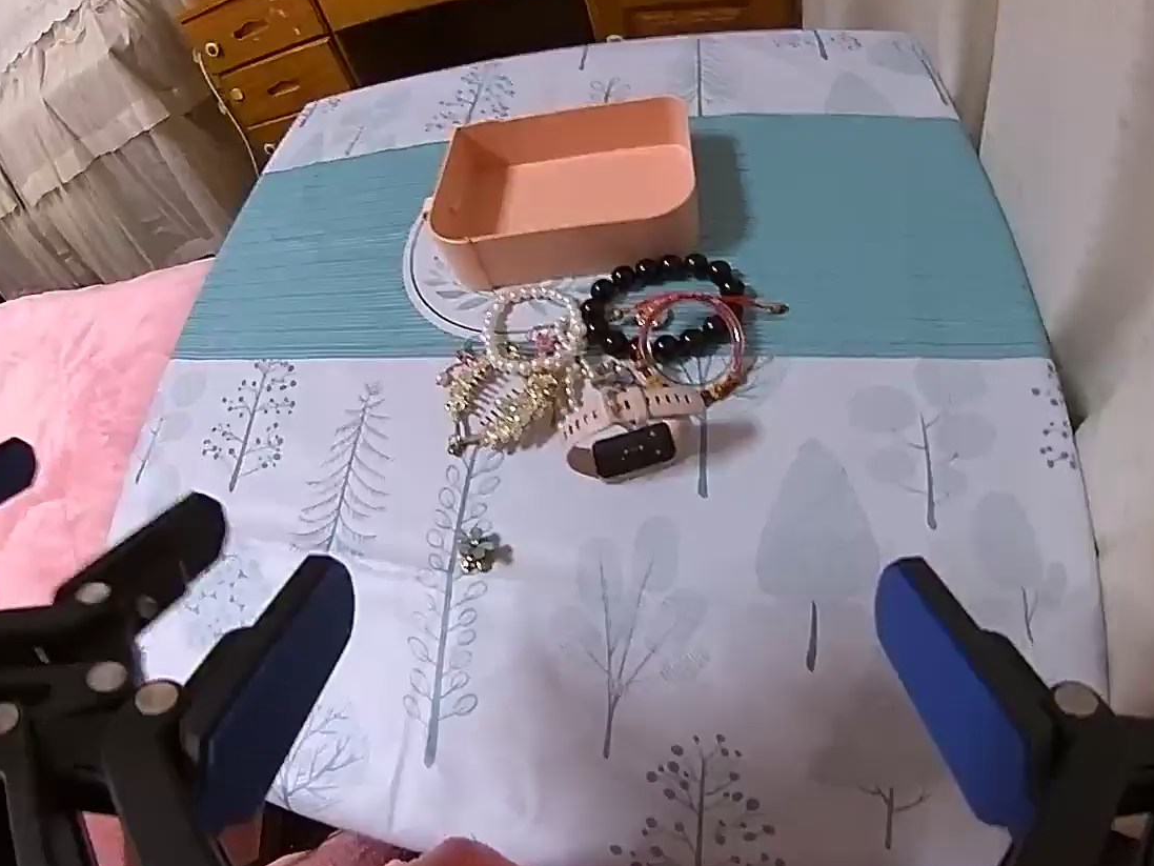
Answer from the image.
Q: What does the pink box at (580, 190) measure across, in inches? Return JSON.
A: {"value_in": 7.5}
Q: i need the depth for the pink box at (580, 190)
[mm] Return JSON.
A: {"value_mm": 460}
